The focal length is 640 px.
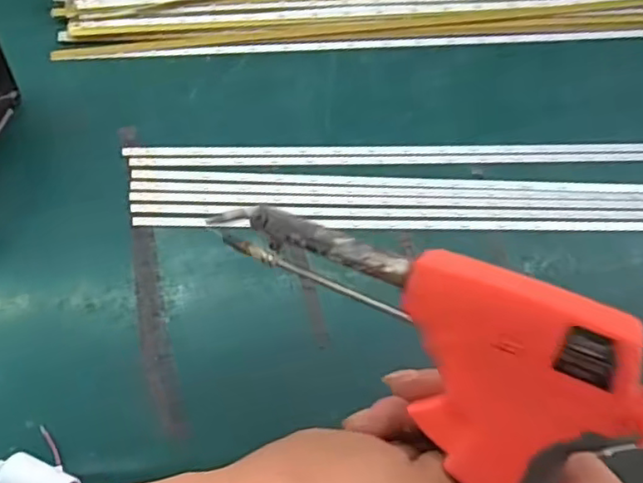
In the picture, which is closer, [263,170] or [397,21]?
[263,170]

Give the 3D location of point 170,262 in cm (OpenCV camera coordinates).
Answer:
(-10.2, 1.4, 41.7)

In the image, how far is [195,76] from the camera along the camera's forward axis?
47.9 cm

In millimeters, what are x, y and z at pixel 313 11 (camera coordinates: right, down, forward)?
(-10, -175, 509)

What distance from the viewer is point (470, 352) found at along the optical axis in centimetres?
26.4

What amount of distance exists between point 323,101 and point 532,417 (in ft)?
0.986

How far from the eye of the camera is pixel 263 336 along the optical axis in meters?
0.421

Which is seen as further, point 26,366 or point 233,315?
point 233,315

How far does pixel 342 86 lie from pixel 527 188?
0.151 meters

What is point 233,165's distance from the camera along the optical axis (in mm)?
452

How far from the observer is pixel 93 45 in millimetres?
467

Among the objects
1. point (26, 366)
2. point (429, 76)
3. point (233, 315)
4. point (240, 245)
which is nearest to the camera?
point (240, 245)

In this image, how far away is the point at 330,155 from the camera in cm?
47.0

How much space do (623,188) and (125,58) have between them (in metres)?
0.371

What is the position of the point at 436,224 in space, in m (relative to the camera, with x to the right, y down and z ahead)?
(0.075, -0.011, 0.468)

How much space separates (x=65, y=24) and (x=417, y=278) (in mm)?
356

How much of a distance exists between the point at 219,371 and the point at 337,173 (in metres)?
0.164

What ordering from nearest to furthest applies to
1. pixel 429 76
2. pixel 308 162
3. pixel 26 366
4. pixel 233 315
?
pixel 26 366, pixel 233 315, pixel 308 162, pixel 429 76

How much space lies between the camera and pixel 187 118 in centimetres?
46.2

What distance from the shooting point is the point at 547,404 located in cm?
25.3

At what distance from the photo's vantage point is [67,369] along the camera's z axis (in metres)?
0.376

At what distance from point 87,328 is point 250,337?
0.107m
